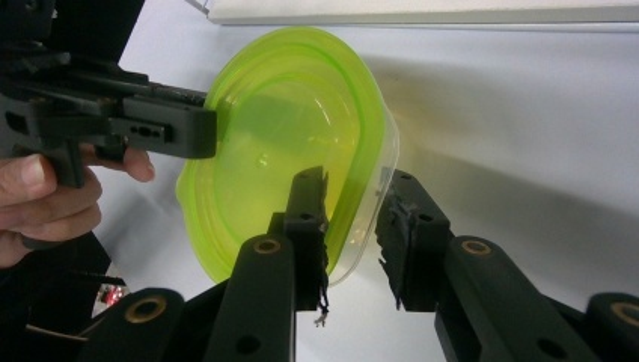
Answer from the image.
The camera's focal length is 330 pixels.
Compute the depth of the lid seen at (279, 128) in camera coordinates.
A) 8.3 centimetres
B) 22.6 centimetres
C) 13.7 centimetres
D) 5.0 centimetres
C)

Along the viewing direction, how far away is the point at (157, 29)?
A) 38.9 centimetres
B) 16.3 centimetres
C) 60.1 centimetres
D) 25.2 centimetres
A)

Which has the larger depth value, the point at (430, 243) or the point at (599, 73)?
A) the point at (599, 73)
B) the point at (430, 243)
A)

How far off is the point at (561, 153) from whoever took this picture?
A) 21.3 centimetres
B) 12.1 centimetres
B)

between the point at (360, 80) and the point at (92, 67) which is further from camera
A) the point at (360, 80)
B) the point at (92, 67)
B)

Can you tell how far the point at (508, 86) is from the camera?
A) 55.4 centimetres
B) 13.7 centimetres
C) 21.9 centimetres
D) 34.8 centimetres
B)

